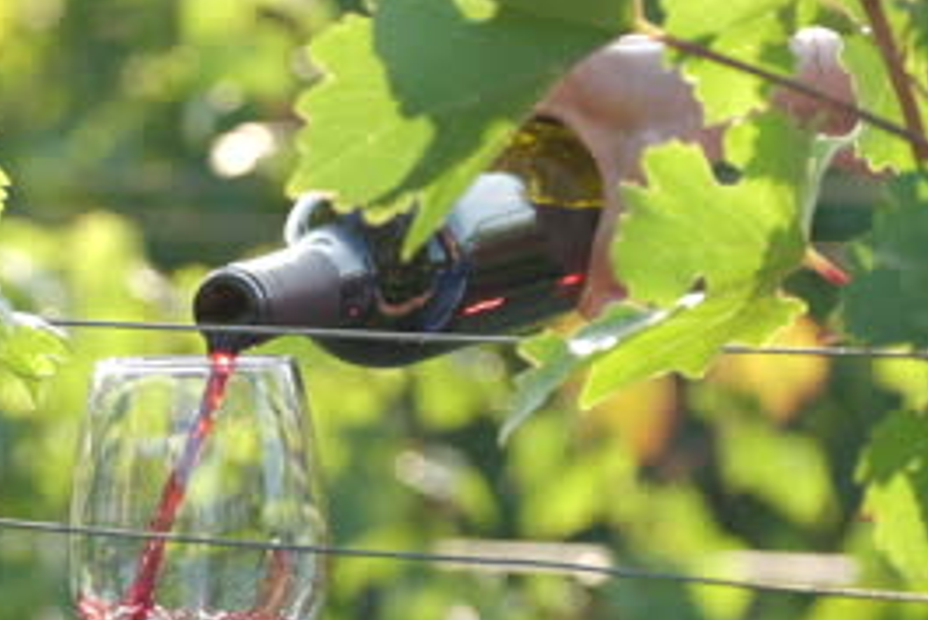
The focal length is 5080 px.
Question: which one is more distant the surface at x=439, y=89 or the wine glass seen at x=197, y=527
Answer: The wine glass seen at x=197, y=527 is further.

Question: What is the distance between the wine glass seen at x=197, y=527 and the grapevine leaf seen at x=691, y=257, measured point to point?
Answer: About 0.45 meters apart.

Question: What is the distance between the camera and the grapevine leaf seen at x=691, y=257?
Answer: Around 1.28 meters.

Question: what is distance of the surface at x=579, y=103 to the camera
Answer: Estimated at 1.90 meters.

